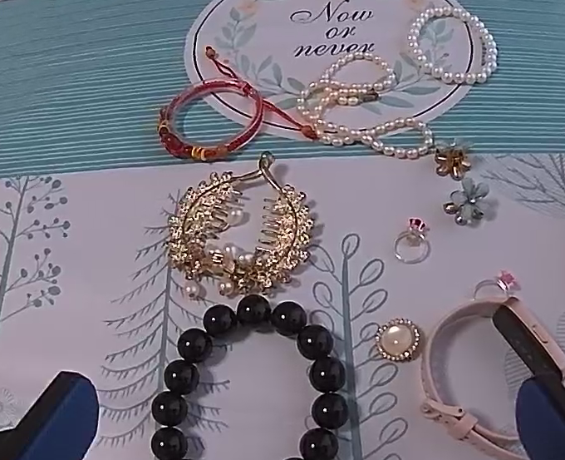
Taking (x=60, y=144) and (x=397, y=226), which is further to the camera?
(x=60, y=144)

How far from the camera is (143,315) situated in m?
0.24

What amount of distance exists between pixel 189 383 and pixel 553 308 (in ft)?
0.56

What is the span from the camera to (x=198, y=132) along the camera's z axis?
29.6 centimetres

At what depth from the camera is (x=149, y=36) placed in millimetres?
355

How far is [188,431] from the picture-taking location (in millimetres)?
207

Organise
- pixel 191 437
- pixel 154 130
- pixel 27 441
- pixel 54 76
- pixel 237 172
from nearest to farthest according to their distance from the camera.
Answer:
pixel 27 441 → pixel 191 437 → pixel 237 172 → pixel 154 130 → pixel 54 76

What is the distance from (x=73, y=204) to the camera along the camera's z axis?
0.28 metres

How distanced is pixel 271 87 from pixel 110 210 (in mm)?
124

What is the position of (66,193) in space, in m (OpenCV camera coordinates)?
(-0.127, -0.021, 0.282)

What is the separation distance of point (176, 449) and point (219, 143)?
0.17 m

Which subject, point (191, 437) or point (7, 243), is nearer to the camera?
point (191, 437)

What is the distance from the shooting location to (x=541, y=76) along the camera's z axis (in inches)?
11.84

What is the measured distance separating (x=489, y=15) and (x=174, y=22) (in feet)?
0.79

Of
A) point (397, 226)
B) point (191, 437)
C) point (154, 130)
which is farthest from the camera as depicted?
point (154, 130)

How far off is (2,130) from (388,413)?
0.31 m

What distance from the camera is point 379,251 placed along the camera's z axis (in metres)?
0.24

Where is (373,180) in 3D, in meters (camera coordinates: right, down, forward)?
(0.048, -0.026, 0.266)

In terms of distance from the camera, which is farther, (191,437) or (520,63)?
(520,63)

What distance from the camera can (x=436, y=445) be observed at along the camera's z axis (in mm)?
193

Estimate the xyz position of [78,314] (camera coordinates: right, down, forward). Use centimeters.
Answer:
(-10.3, 4.2, 24.1)

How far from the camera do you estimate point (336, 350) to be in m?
0.22

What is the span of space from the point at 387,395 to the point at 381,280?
0.06m
